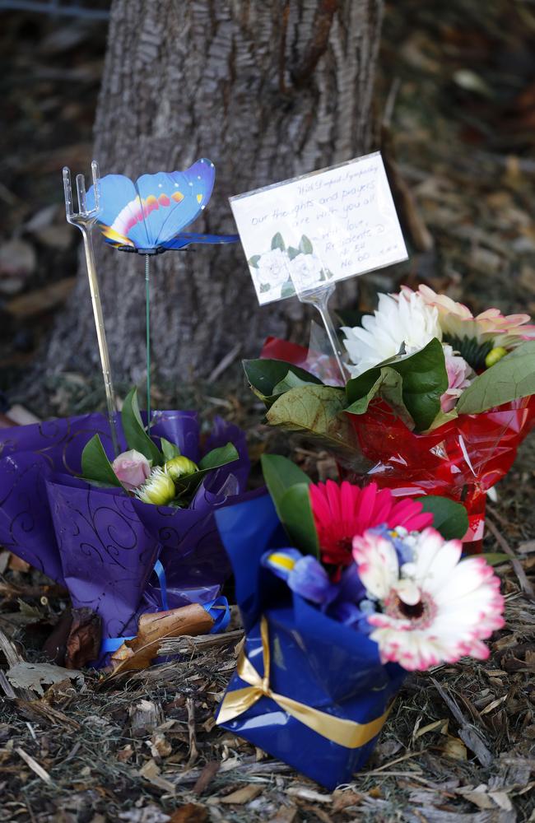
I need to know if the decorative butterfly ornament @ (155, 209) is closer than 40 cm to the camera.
No.
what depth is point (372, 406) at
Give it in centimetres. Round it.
84 cm.
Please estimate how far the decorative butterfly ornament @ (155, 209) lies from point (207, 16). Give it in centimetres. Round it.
21 cm.
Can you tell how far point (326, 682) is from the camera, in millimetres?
731 mm.
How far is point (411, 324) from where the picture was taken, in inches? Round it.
34 in.
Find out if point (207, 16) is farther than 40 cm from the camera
Yes.
